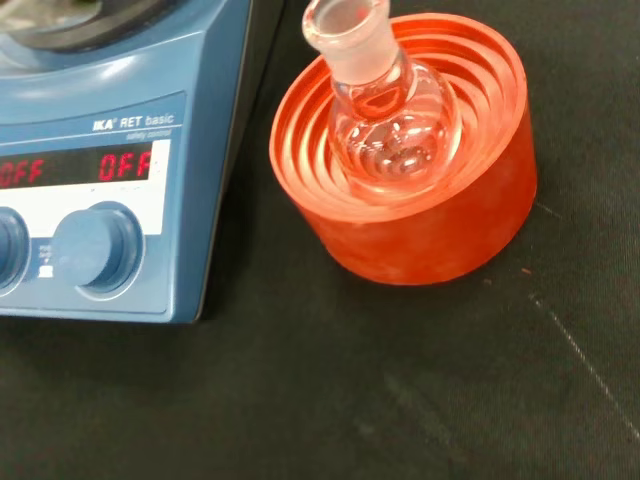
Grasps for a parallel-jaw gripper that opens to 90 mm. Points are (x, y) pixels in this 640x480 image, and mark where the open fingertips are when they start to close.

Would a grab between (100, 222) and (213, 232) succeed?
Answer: No

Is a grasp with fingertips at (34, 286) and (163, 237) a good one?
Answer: Yes

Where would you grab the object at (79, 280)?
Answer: [[74, 314], [116, 184]]

